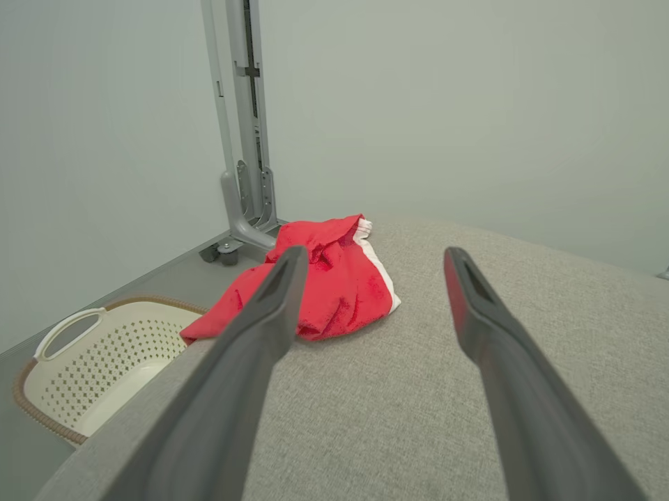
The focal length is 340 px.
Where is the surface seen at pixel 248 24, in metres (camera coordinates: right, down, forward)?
(-0.202, -0.533, 0.791)

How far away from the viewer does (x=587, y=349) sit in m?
0.262

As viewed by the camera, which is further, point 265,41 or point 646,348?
point 265,41

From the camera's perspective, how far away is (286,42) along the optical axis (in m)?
0.770

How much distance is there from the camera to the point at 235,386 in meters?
0.066

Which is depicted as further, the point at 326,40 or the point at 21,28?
the point at 326,40

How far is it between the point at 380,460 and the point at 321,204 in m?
0.782

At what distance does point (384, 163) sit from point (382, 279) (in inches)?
20.25

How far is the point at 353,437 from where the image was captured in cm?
22.0

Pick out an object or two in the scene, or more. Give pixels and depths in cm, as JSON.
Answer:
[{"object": "basket", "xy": [102, 355], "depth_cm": 65.0}, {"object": "garment", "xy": [337, 284], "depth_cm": 28.7}]

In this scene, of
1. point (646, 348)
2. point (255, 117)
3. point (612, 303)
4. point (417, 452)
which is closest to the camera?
point (417, 452)

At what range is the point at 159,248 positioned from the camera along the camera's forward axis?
32.26 inches

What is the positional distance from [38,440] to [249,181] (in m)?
0.722

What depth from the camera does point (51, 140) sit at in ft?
1.908

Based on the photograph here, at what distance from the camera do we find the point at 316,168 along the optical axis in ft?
2.930

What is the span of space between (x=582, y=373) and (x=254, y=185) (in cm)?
93.6

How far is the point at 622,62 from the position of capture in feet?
1.594

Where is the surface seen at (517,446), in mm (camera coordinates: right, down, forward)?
(34, 36, 60)
